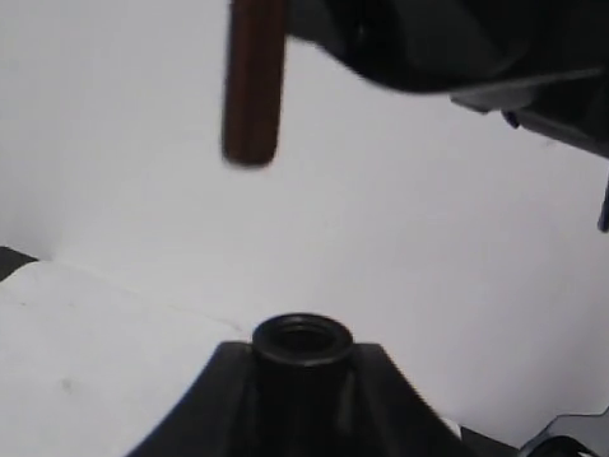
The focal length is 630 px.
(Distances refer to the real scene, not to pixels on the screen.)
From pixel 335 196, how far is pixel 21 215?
0.430 m

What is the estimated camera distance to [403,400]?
9.4cm

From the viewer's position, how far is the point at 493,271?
2.354 ft

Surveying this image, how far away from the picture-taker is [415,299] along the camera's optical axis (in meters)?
0.750

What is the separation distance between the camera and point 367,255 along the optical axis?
74.4 cm

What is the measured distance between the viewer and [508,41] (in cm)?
12.3

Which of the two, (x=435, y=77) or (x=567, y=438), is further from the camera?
(x=567, y=438)

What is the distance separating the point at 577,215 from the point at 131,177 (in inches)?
20.31

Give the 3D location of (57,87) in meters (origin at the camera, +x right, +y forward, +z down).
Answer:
(-0.301, 0.759, -0.173)

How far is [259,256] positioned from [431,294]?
211 mm

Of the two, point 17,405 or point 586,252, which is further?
point 586,252

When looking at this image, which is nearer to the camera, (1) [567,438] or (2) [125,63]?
(1) [567,438]

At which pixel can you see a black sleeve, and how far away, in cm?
(300, 427), 10.4 cm

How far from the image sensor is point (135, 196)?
0.787 meters

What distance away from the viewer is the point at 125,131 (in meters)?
0.760

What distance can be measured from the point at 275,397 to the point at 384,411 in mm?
20

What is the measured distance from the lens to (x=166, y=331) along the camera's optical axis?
31.19 inches

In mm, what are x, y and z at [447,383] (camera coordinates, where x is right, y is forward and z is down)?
(174, 779, 189)
